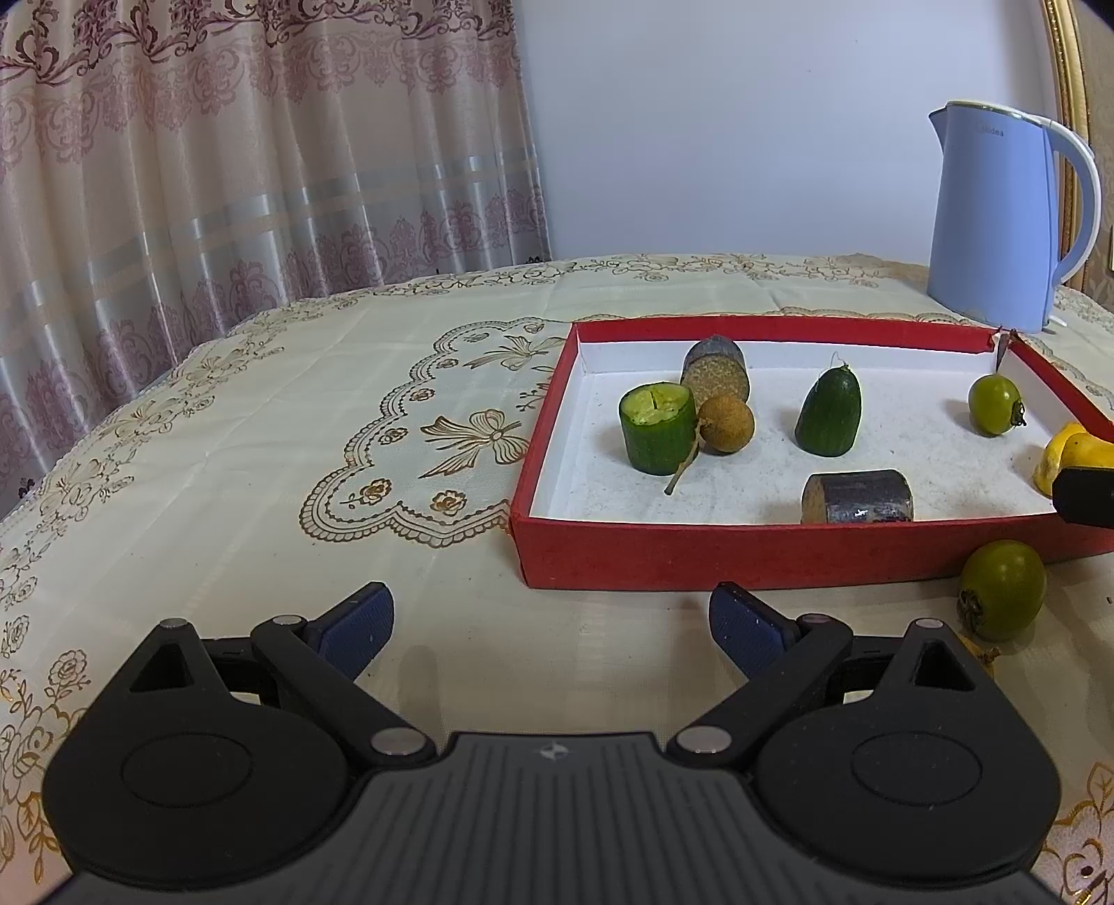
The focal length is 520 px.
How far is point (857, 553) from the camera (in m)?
0.148
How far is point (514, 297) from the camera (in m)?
0.499
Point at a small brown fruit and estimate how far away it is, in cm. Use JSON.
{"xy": [725, 416], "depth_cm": 22.1}
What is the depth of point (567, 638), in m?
0.163
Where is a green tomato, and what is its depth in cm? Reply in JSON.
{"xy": [995, 404], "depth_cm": 20.5}
